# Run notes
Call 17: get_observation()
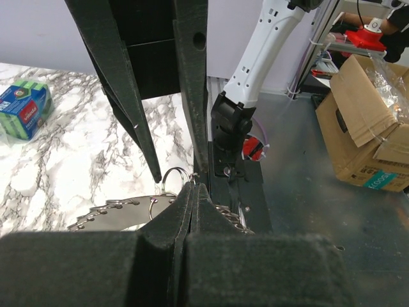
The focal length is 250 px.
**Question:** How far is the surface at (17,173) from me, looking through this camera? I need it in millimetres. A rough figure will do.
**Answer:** 491

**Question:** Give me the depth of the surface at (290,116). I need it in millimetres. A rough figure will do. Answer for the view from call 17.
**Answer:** 768

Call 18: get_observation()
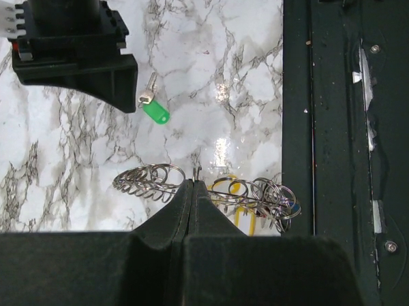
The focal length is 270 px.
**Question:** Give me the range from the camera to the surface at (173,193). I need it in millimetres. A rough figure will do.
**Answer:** 350

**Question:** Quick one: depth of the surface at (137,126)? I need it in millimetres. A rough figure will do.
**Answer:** 390

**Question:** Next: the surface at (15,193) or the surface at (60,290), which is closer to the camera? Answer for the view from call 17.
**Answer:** surface at (60,290)

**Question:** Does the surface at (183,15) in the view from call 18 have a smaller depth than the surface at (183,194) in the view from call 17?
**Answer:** no

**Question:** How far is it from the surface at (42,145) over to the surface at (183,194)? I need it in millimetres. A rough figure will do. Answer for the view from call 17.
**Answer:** 550

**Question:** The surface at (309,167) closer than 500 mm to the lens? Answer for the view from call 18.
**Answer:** yes

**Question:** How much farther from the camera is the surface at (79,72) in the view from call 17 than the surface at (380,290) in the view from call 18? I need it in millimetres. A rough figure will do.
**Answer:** 508

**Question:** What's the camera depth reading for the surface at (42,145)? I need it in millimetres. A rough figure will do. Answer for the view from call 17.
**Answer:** 545

